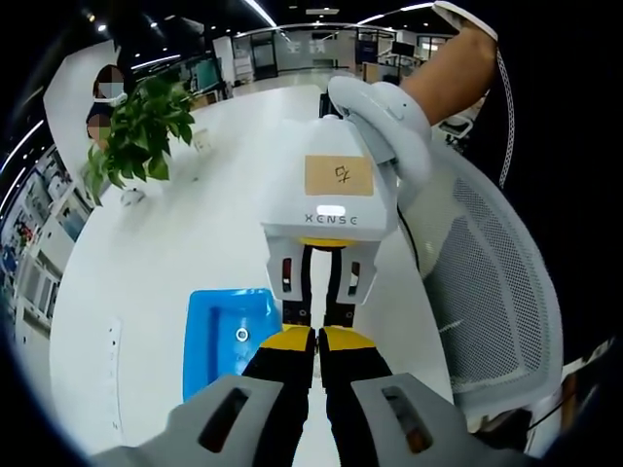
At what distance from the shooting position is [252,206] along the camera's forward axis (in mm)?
417

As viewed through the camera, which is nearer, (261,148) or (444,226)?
(444,226)

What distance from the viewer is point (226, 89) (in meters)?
1.277

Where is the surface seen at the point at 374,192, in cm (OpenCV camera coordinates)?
(2.2, -1.6, 7.6)

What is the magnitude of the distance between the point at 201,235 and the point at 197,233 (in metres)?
0.017

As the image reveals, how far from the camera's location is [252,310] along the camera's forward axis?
27.2 cm

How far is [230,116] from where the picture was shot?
2.922ft

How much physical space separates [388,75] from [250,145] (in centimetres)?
476.5

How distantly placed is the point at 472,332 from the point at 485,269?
99 millimetres

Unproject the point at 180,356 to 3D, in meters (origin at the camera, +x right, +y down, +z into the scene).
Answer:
(-0.210, 0.188, 0.225)

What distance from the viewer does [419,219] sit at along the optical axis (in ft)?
1.192

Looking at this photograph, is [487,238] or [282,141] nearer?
[282,141]

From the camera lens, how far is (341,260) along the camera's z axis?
5.79 inches

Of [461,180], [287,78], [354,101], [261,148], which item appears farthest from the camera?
[287,78]

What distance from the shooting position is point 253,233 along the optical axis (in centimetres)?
37.2

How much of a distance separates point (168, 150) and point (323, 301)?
515 millimetres

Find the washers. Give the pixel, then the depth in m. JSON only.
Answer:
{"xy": [241, 336], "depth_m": 0.251}

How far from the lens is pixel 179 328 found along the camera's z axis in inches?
10.01
